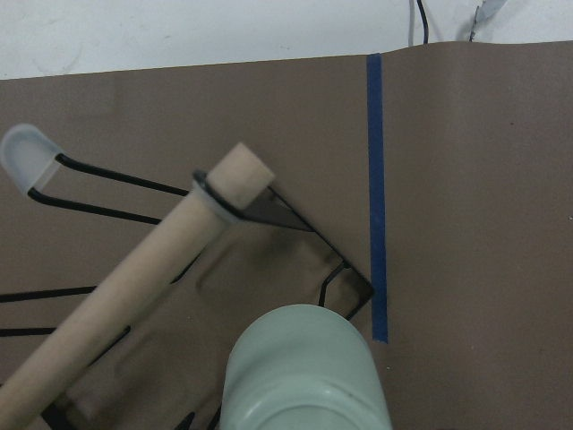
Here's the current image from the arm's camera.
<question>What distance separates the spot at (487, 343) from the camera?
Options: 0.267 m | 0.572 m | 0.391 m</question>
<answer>0.267 m</answer>
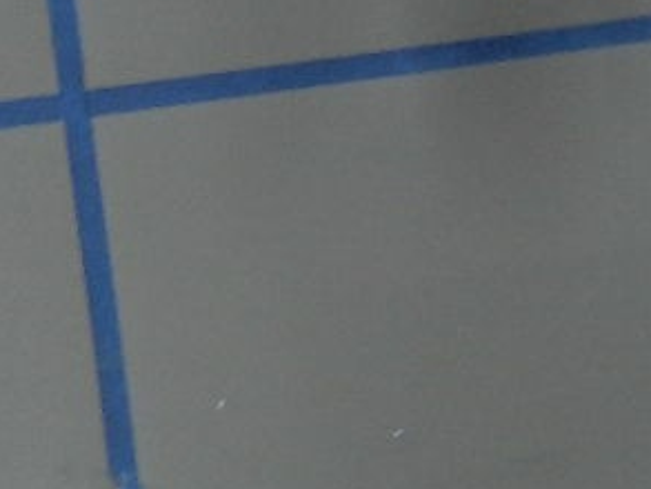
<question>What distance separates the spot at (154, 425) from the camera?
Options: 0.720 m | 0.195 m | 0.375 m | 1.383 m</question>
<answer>0.375 m</answer>
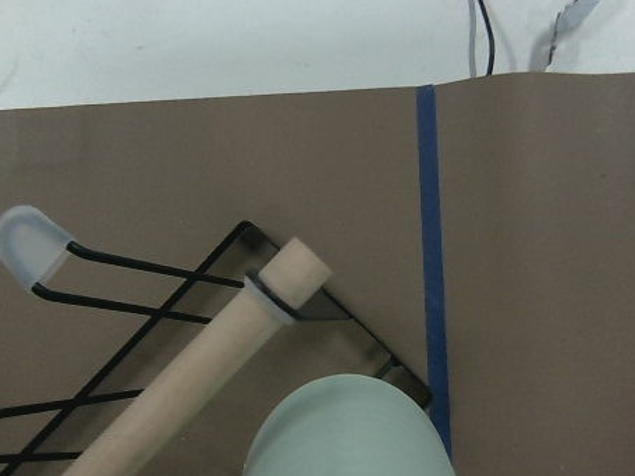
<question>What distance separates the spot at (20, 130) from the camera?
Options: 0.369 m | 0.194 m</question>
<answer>0.369 m</answer>
